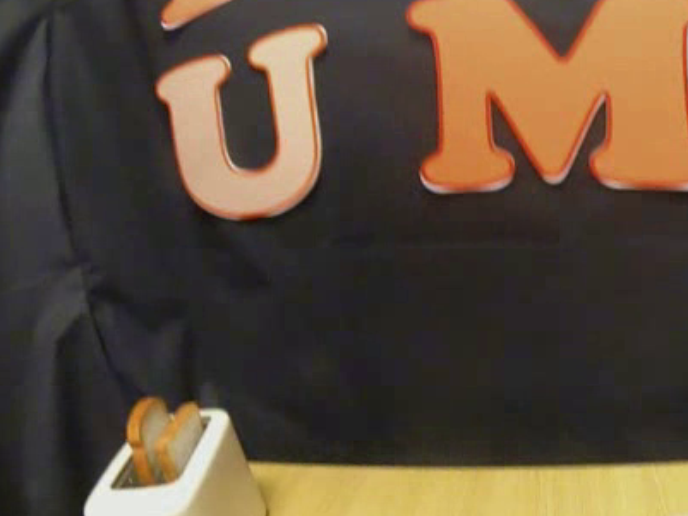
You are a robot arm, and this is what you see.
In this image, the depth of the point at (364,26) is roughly 70.3cm.
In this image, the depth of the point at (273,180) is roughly 80.9cm.
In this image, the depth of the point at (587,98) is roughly 61.0cm.
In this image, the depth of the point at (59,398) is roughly 91.6cm.
